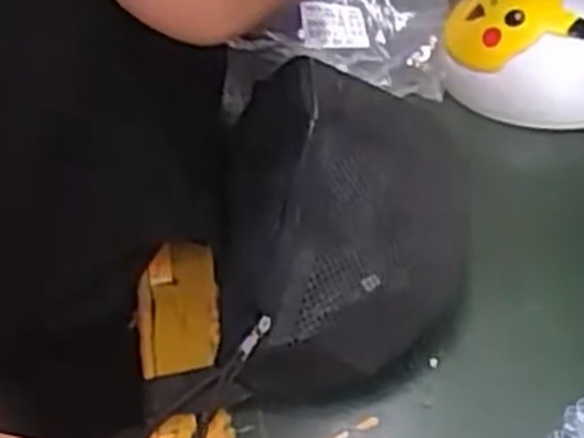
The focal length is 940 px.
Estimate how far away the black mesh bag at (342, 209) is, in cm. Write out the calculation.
Edges: (311, 59), (311, 401)
True size ≈ 21.2 cm
Apparent size = 401 - 59 = 342 px
Distance = focal length · true size / apparent size = 940 · 21.2 / 342 = 58.3 cm
